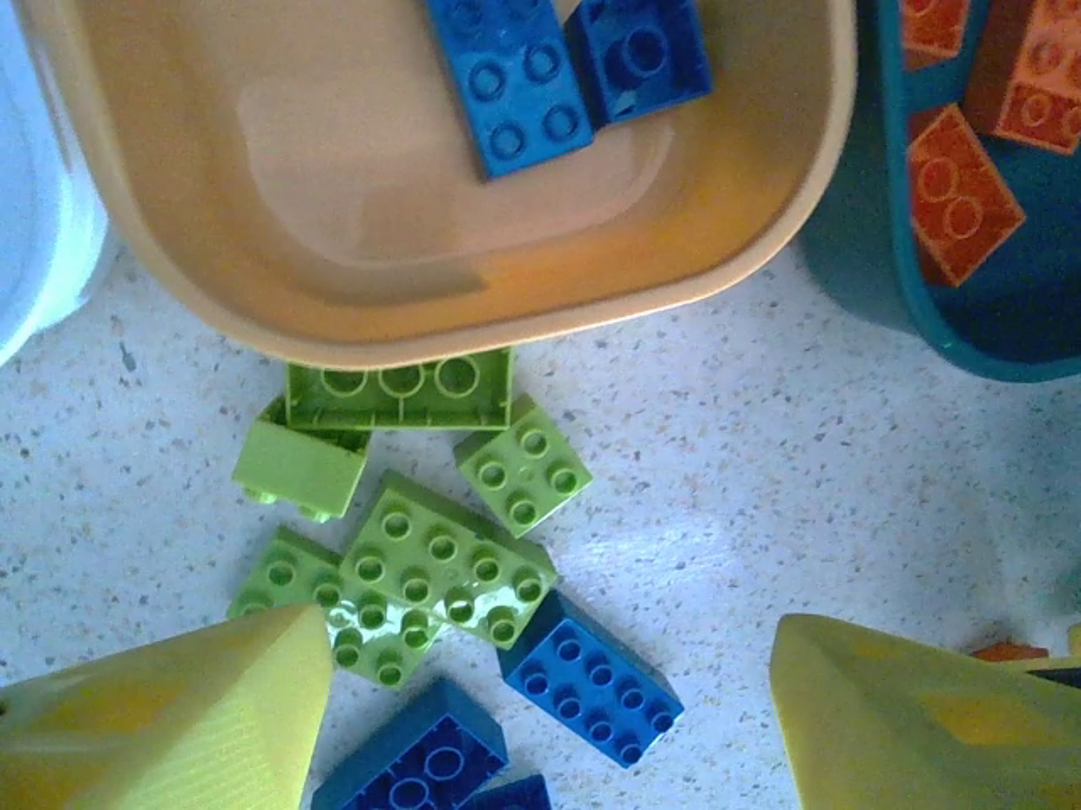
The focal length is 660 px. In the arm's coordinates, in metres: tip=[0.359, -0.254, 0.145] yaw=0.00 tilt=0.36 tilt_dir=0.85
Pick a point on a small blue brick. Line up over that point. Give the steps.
Small blue brick: pixel (568, 665)
Going straight down, the gripper lands at: (461, 440)
Gap right in the picture ≈ 0.033 m
Gap up in the picture ≈ -0.081 m
Picture right, in the arm's axes = (cos(yaw), sin(yaw)) = (cos(0.00), sin(0.00)) = (1.000, 0.000)
Picture up, in the arm's axes = (-sin(yaw), cos(yaw)) = (0.000, 1.000)
Move = gap right × picture right + gap up × picture up = 0.033 × (1.000, 0.000) + (-0.081) × (0.000, 1.000) = (0.033, -0.081) m
Target = tip + move = (0.359, -0.254) + (0.033, -0.081) = (0.392, -0.335) m
Distance to move = √(0.033² + (-0.081)²) = 0.087 m
Lined up before moving (within 0.02 m)? 0.087 ≥ 0.02, so no
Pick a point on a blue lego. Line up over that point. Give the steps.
Blue lego: pixel (504, 49)
Going straight down, the gripper lands at: (461, 440)
Gap right in the picture ≈ 0.013 m
Gap up in the picture ≈ 0.109 m
Picture right, in the arm's axes = (cos(yaw), sin(yaw)) = (cos(0.00), sin(0.00)) = (1.000, 0.000)
Picture up, in the arm's axes = (-sin(yaw), cos(yaw)) = (0.000, 1.000)
Move = gap right × picture right + gap up × picture up = 0.013 × (1.000, 0.000) + 0.109 × (0.000, 1.000) = (0.013, 0.109) m
Target = tip + move = (0.359, -0.254) + (0.013, 0.109) = (0.372, -0.145) m
Distance to move = √(0.013² + 0.109²) = 0.110 m
Lined up before moving (within 0.02 m)? 0.110 ≥ 0.02, so no
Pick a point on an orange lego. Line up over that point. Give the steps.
Orange lego: pixel (966, 211)
Going straight down, the gripper lands at: (461, 440)
Gap right in the picture ≈ 0.163 m
Gap up in the picture ≈ 0.069 m
Picture right, in the arm's axes = (cos(yaw), sin(yaw)) = (cos(0.00), sin(0.00)) = (1.000, 0.000)
Picture up, in the arm's axes = (-sin(yaw), cos(yaw)) = (0.000, 1.000)
Move = gap right × picture right + gap up × picture up = 0.163 × (1.000, 0.000) + 0.069 × (0.000, 1.000) = (0.163, 0.069) m
Target = tip + move = (0.359, -0.254) + (0.163, 0.069) = (0.522, -0.185) m
Distance to move = √(0.163² + 0.069²) = 0.177 m
Lined up before moving (within 0.02 m)? 0.177 ≥ 0.02, so no
